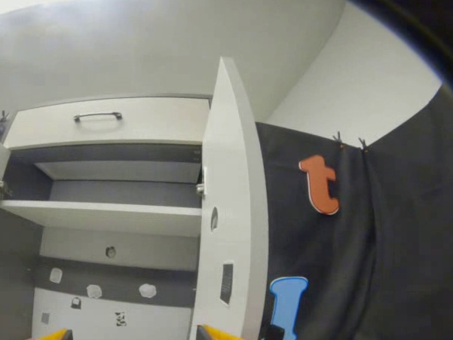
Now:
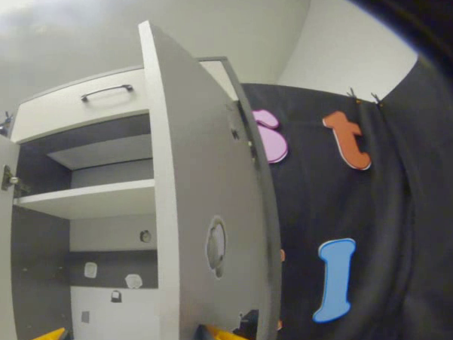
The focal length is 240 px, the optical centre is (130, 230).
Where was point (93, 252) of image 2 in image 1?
[60, 259]
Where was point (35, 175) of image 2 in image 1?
[19, 181]
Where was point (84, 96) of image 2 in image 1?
[77, 117]
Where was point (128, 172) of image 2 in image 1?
[107, 191]
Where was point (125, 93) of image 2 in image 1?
[114, 120]
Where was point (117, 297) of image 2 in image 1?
[77, 303]
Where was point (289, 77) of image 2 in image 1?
[279, 117]
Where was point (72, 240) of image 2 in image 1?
[43, 246]
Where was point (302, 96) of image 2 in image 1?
[286, 136]
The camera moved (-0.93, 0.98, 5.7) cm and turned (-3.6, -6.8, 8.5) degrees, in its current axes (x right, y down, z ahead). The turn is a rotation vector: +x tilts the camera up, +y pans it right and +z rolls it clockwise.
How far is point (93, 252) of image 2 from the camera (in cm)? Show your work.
In image 1: (60, 259)
Lens distortion: too large to triangulate
Depth by eye ≈ 75.5 cm
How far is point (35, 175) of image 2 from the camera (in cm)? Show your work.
In image 1: (19, 181)
Lens distortion: too large to triangulate
Depth by eye ≈ 57.1 cm
